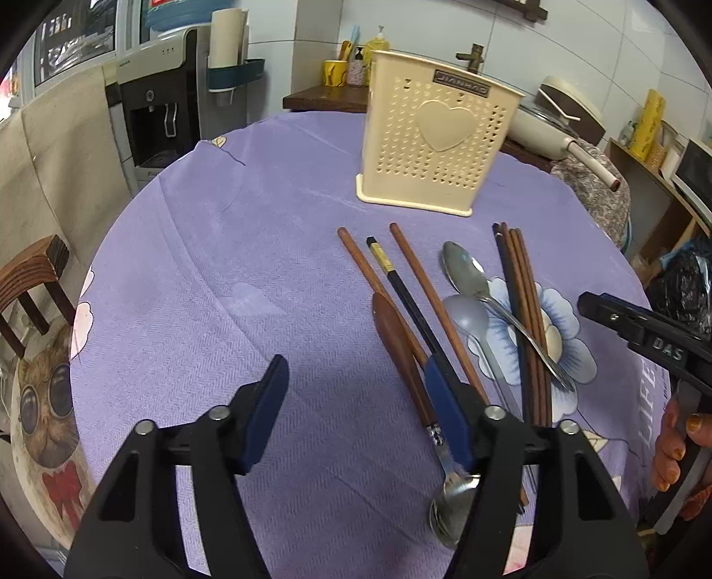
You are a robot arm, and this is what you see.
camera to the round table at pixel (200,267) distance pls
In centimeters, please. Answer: Roughly 19.1 centimeters
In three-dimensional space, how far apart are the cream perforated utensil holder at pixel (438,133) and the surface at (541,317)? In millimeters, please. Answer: Roughly 186 millimeters
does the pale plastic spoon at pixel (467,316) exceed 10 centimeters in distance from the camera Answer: Yep
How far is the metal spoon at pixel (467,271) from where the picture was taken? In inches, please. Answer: Roughly 8.2 inches
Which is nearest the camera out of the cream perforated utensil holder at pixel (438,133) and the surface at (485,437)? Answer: The surface at (485,437)
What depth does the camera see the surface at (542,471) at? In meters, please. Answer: Roughly 0.054 meters
